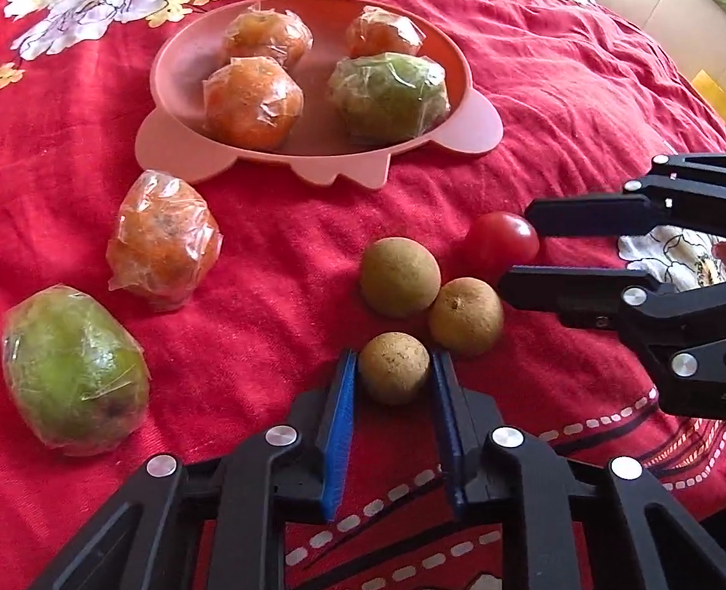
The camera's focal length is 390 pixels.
What depth does the camera see the brown fruit at (394, 370) at?
Approx. 11.0 centimeters

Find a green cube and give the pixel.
I can't spot any green cube.

